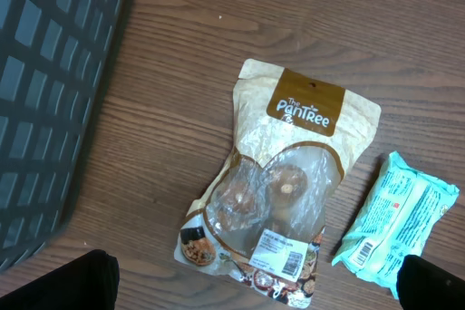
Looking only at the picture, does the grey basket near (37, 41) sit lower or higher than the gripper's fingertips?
higher
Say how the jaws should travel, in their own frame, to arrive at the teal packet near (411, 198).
right by 15.2 cm / down by 8.2 cm / forward by 16.9 cm
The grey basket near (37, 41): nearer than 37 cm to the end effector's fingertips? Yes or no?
yes
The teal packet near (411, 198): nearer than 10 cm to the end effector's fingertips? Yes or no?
no
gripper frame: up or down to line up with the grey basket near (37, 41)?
up
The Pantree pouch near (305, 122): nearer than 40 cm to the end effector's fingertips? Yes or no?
yes
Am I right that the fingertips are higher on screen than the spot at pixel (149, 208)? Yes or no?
no
